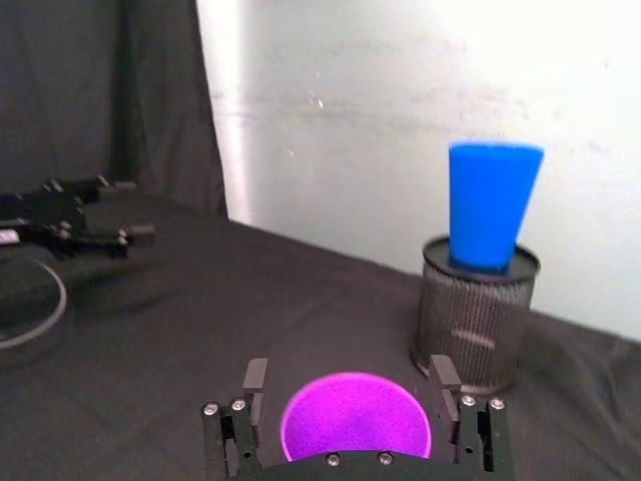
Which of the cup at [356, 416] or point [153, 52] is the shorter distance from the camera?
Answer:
the cup at [356, 416]
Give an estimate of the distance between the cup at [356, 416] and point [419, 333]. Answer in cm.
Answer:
14.1 centimetres
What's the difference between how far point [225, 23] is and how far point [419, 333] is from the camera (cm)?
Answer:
60.9 centimetres
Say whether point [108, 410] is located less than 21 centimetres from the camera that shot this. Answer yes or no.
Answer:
no
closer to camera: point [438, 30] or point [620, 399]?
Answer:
point [620, 399]
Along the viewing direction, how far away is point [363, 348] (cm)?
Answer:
35.0 centimetres
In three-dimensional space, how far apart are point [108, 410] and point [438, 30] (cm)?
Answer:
70.7 centimetres
